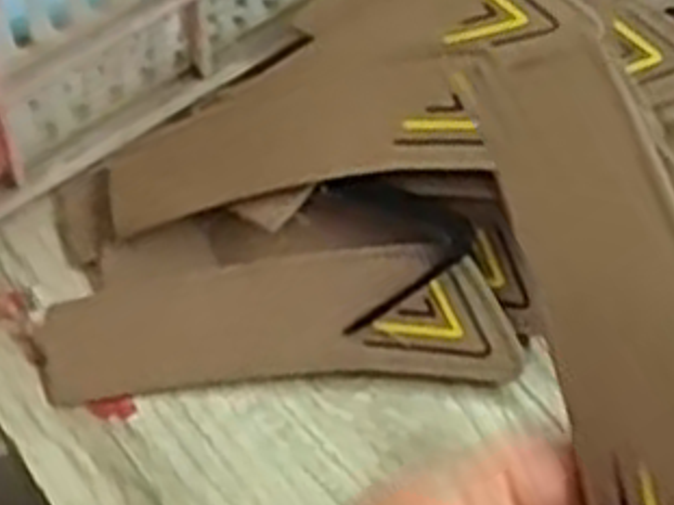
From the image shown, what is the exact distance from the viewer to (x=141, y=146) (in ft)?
1.713

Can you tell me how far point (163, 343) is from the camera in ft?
1.601

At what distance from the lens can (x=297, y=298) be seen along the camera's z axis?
49.0 centimetres

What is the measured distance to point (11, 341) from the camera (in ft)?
1.629

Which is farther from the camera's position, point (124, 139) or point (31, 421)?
point (124, 139)

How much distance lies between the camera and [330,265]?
0.491m

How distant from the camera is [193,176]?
0.504 meters

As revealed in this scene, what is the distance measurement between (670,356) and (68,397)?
0.234 metres

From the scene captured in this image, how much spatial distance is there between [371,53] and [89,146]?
110 mm

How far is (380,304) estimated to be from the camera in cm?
48.5

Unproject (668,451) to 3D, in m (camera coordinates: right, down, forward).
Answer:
(0.070, 0.042, 0.311)

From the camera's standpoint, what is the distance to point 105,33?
48.9cm

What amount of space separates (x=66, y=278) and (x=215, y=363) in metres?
0.066

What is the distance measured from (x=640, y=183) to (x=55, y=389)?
0.231m

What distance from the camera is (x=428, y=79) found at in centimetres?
48.2

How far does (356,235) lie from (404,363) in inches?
1.80

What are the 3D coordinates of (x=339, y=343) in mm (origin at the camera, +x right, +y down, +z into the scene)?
(1, 30, 486)

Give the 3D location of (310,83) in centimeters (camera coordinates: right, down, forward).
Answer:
(-0.9, -5.9, 50.3)

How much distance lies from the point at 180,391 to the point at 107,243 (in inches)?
2.38
